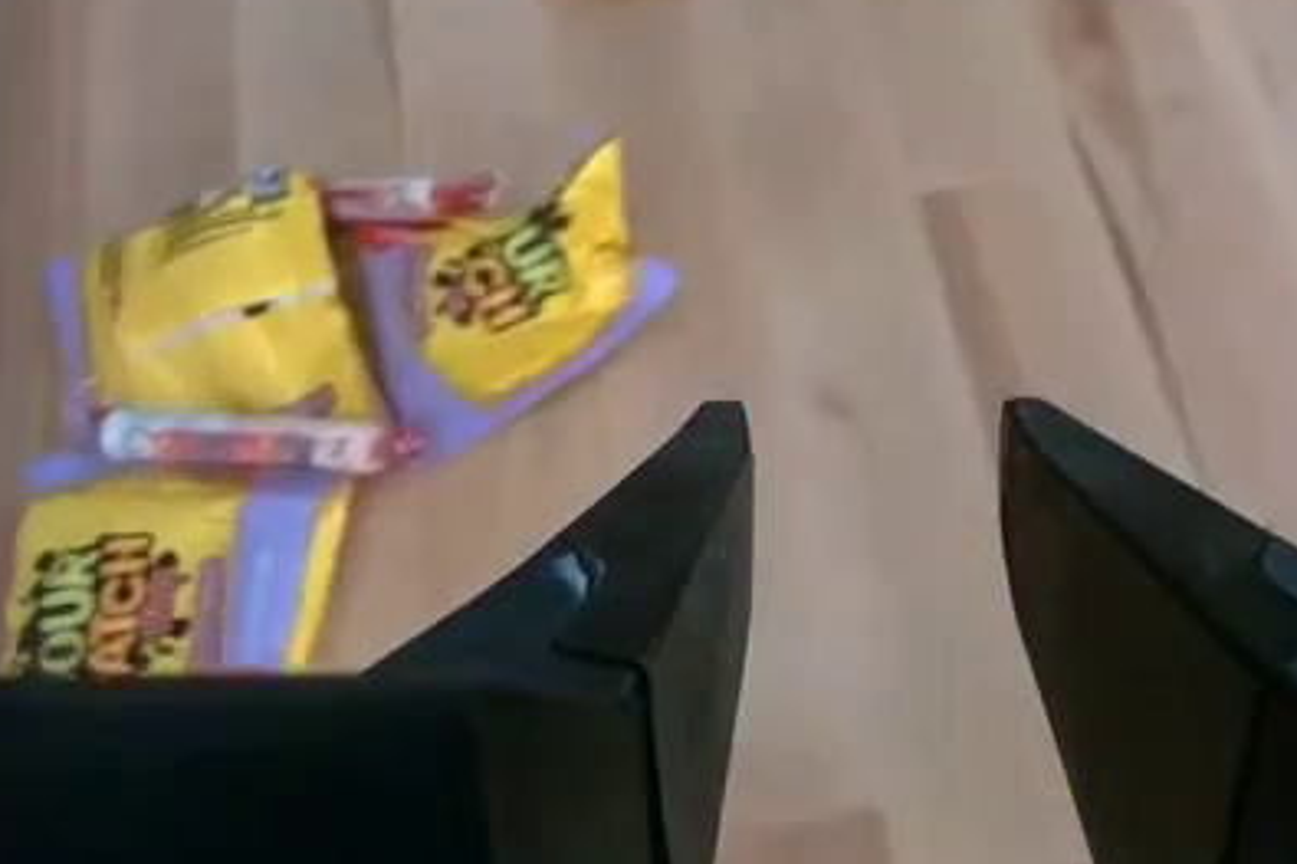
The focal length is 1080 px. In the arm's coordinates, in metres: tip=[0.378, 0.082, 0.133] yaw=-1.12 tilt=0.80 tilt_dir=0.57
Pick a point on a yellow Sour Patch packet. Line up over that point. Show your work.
Yellow Sour Patch packet: at (530, 277)
Going straight down, the gripper lands at: (918, 628)
Gap right in the picture ≈ -0.085 m
Gap up in the picture ≈ 0.074 m
Picture right, in the arm's axes = (cos(yaw), sin(yaw)) = (cos(-1.12), sin(-1.12)) = (0.436, -0.900)
Picture up, in the arm's axes = (-sin(yaw), cos(yaw)) = (0.900, 0.436)
Move = gap right * picture right + gap up * picture up = -0.085 * (0.436, -0.900) + 0.074 * (0.900, 0.436) = (0.030, 0.109) m
Target = tip + move = (0.378, 0.082) + (0.030, 0.109) = (0.408, 0.191) m
Distance to move = sqrt(0.030^2 + 0.109^2) = 0.113 m
Lined up before moving (within 0.02 m)? 0.113 >= 0.02, so no
